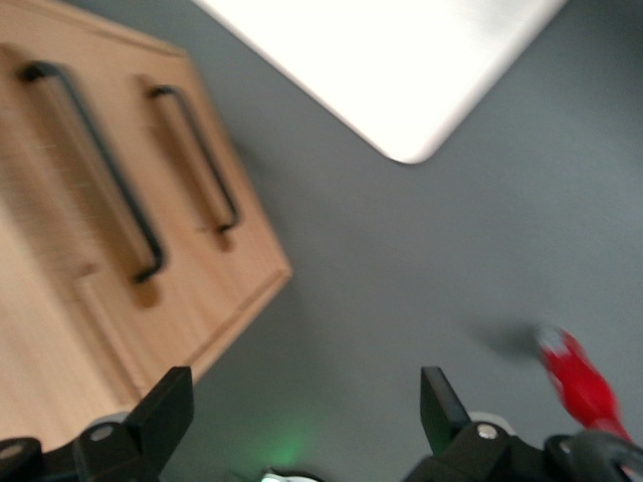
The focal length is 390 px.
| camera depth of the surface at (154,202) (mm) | 355 |
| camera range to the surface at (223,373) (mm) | 655 |
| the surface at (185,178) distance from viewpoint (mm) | 418 |
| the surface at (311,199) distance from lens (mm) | 540 |
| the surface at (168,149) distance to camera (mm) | 408 |
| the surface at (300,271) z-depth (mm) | 573 |
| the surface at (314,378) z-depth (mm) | 618 |
